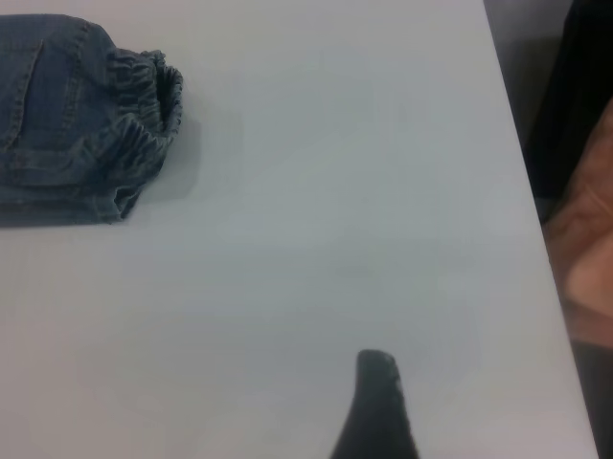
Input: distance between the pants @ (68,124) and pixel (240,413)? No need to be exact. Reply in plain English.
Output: Around 295mm.
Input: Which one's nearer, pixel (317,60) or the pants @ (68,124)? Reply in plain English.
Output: Pretty sure it's the pants @ (68,124).
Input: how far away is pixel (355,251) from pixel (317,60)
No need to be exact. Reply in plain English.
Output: ~233mm
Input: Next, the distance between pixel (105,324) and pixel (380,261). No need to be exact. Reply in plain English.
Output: 221mm or so.
